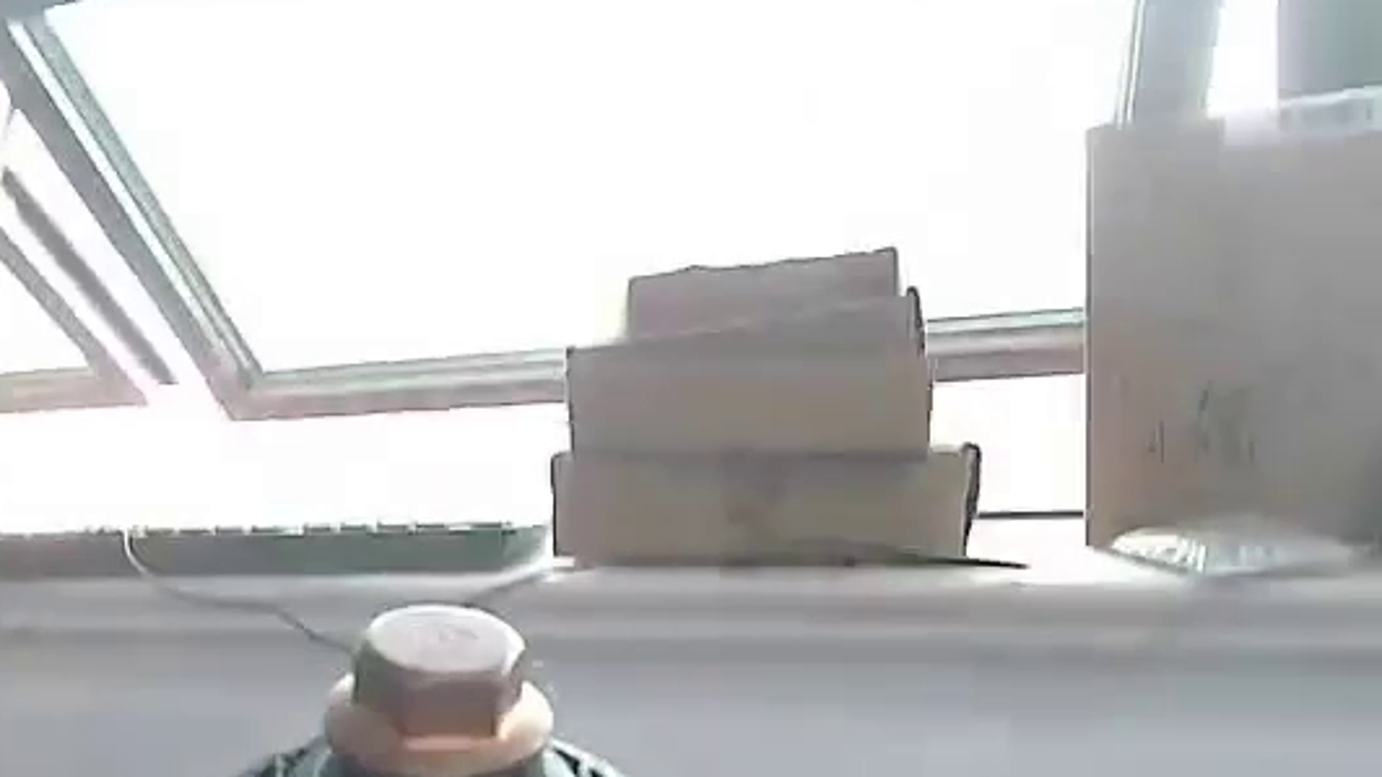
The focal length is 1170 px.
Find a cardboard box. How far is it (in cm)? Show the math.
Position in the image: (1237, 232)
Endpoints: (1235, 120), (1235, 513)
Span in pixels = 513 - 120 = 393 px
True span ≈ 15.9 cm
Distance from the camera = focal length * true span / span in pixels = 1170 * 15.9 / 393 = 47.3 cm
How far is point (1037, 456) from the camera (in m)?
0.688
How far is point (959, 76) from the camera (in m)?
0.648
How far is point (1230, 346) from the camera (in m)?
0.484
